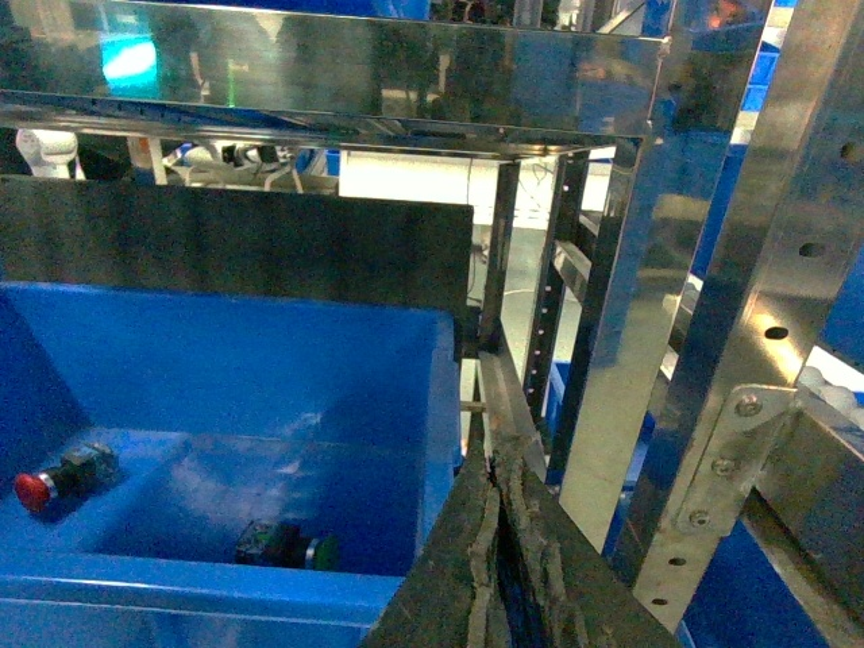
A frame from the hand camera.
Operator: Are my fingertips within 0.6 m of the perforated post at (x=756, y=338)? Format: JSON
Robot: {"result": true}
